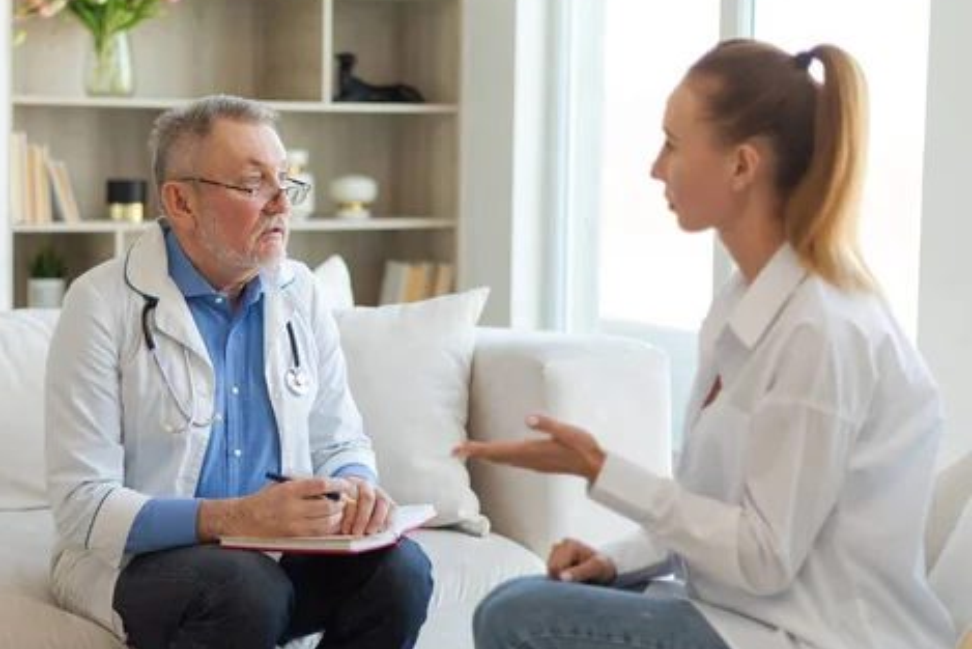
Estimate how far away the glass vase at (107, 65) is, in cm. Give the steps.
Opposite edges: (121, 32), (121, 96)
Physical size ≈ 18.0 cm
Apparent size = 96 − 32 = 64 px
Focal length ≈ 1600 px
Depth = focal length × physical size / apparent size = 1600 × 18.0 / 64 = 450.0 cm
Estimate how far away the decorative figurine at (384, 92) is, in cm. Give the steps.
Opposite edges: (334, 97), (423, 98)
Physical size ≈ 26.9 cm
Apparent size = √((423 − 334)² + (98 − 97)²) = 89 px
Depth = focal length × physical size / apparent size = 1600 × 26.9 / 89 = 483.6 cm
